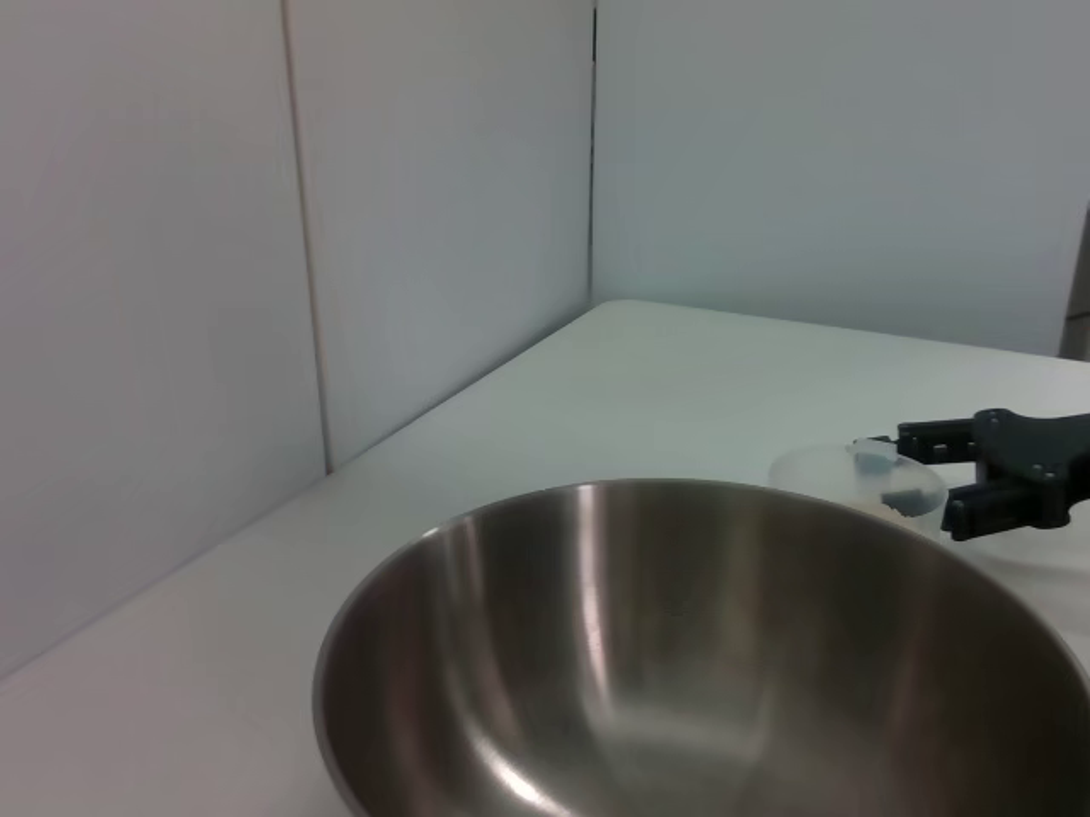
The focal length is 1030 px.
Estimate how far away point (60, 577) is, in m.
0.455
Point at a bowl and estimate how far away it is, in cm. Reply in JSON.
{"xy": [714, 662], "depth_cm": 41.0}
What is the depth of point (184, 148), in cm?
47.0
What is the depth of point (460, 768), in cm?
36.6
